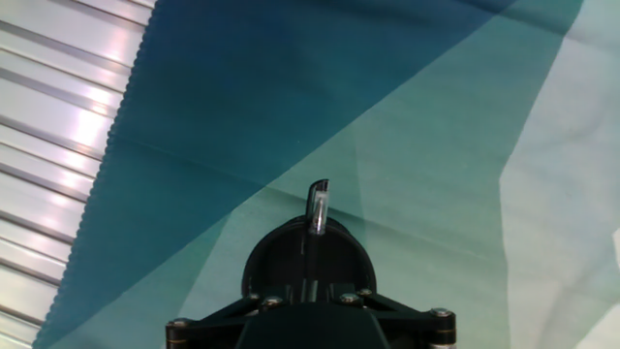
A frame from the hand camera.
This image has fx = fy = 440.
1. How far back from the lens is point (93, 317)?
About 15.3 inches
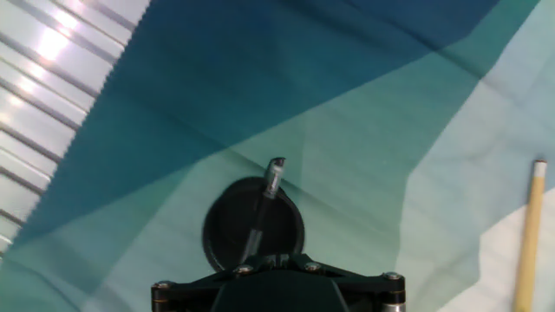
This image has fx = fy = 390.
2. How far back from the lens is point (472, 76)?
About 16.7 inches
